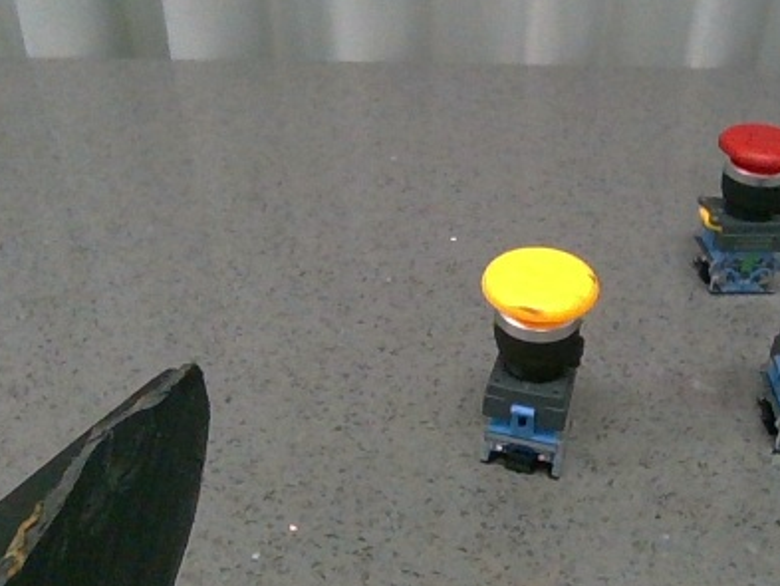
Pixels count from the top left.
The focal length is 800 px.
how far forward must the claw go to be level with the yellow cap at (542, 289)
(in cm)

13.7

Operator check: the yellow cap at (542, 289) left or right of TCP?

right

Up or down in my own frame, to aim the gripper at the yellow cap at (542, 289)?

down

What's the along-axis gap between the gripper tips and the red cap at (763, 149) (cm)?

24.4

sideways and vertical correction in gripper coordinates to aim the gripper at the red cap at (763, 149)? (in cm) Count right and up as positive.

[+13.3, -8.2]

